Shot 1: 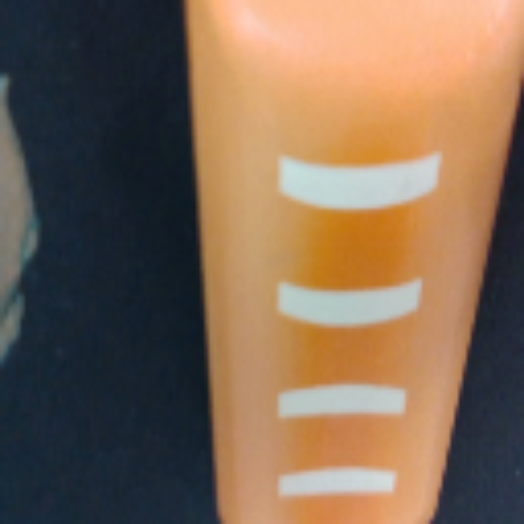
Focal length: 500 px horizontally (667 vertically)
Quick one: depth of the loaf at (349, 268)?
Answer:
7.2 centimetres
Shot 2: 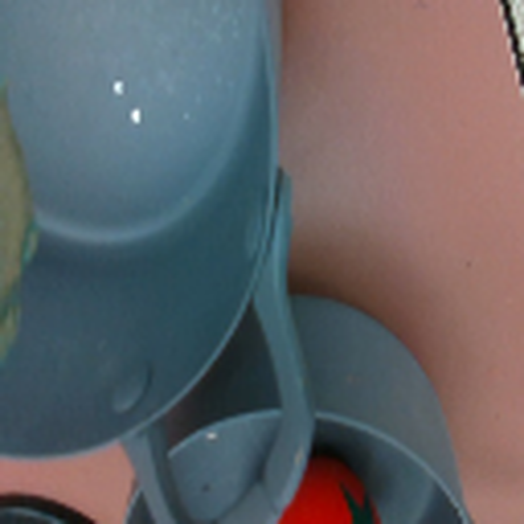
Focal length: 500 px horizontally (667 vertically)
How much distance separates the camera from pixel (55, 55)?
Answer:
15.7 centimetres
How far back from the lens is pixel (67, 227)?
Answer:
16.3 centimetres
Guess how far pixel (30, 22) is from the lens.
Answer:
15.4 centimetres
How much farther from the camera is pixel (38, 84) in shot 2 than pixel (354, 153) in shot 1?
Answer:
9.4 centimetres
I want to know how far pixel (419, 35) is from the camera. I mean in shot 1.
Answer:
6.1 centimetres
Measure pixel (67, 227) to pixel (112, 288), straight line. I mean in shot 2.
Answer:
2.3 centimetres
